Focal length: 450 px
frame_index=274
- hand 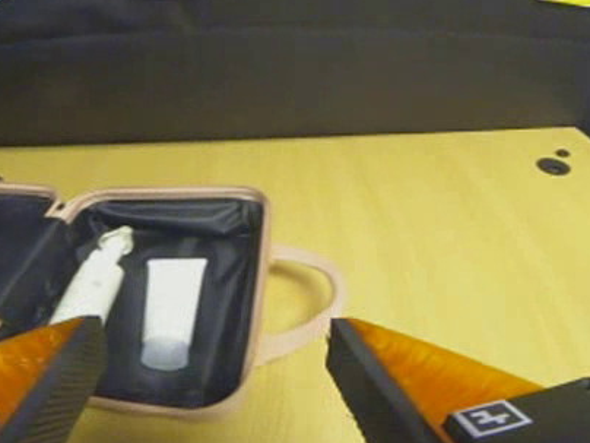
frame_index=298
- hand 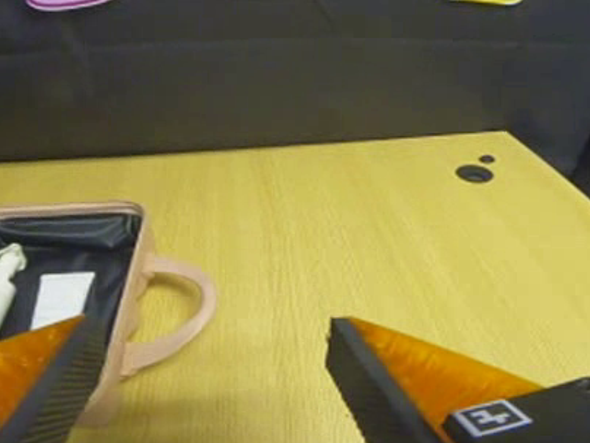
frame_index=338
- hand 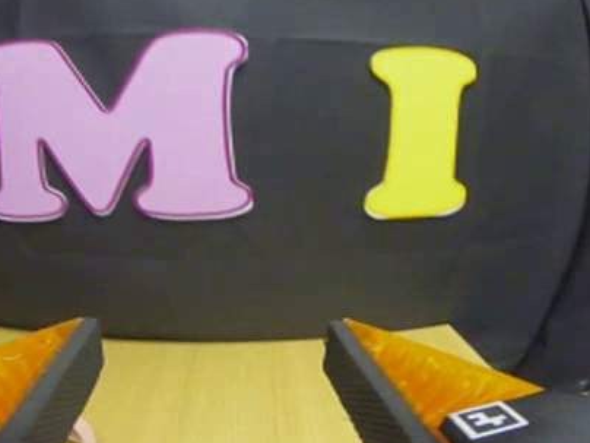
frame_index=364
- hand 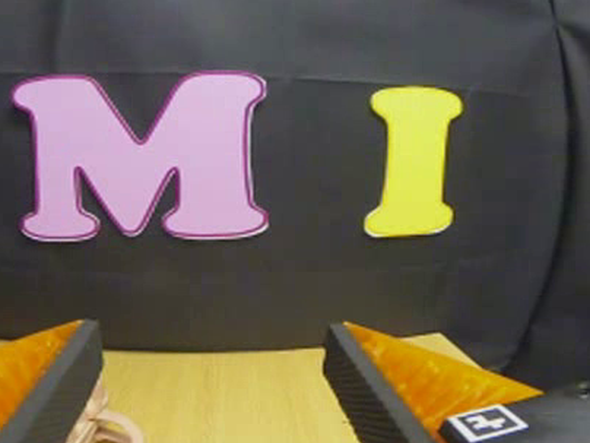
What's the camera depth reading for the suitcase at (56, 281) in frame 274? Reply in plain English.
In camera coordinates, the suitcase at (56, 281) in frame 274 has a depth of 385 millimetres.
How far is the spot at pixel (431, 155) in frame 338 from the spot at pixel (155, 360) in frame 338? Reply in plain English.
Measured point to point, the spot at pixel (431, 155) in frame 338 and the spot at pixel (155, 360) in frame 338 are 542 millimetres apart.
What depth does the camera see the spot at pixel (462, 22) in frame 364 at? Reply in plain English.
Along the camera's viewing axis, the spot at pixel (462, 22) in frame 364 is 659 millimetres out.
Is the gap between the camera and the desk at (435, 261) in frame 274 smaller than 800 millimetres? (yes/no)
Yes
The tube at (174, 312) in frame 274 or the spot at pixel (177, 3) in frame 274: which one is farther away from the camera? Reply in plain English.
Between the tube at (174, 312) in frame 274 and the spot at pixel (177, 3) in frame 274, the more distant from the lens is the spot at pixel (177, 3) in frame 274.
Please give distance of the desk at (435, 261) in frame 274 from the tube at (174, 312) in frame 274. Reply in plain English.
Going straight from the desk at (435, 261) in frame 274 to the tube at (174, 312) in frame 274 covers 280 millimetres.
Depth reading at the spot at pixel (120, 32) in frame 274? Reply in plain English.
The camera is separated from the spot at pixel (120, 32) in frame 274 by 486 millimetres.
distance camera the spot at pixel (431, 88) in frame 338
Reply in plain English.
The distance from the camera to the spot at pixel (431, 88) in frame 338 is 582 millimetres.
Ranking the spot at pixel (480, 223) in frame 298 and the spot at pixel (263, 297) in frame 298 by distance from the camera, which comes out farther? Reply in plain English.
Comparing the spot at pixel (480, 223) in frame 298 with the spot at pixel (263, 297) in frame 298, the object at greater depth is the spot at pixel (480, 223) in frame 298.
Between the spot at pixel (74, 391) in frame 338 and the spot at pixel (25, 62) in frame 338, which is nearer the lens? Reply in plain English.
Of the two, the spot at pixel (25, 62) in frame 338 and the spot at pixel (74, 391) in frame 338, the one nearest the camera is the spot at pixel (74, 391) in frame 338.
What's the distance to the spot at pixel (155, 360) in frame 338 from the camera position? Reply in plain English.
The spot at pixel (155, 360) in frame 338 lies at roughly 638 millimetres from the camera.
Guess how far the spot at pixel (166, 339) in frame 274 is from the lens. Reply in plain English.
Relative to the camera, the spot at pixel (166, 339) in frame 274 sits at a depth of 366 millimetres.
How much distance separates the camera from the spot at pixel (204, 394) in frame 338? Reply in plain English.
The spot at pixel (204, 394) in frame 338 appears at a camera distance of 575 millimetres.
